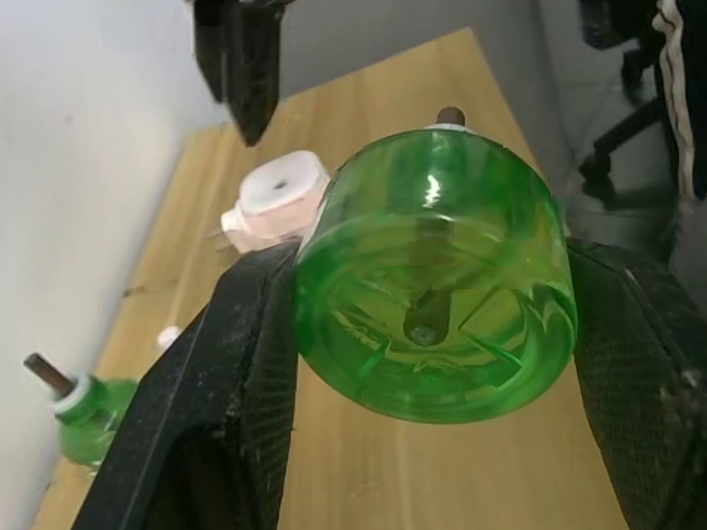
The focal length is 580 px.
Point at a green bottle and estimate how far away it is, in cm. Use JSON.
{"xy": [430, 270], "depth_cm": 8.2}
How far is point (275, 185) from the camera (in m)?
0.366
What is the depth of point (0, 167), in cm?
34.7
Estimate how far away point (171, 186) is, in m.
0.498
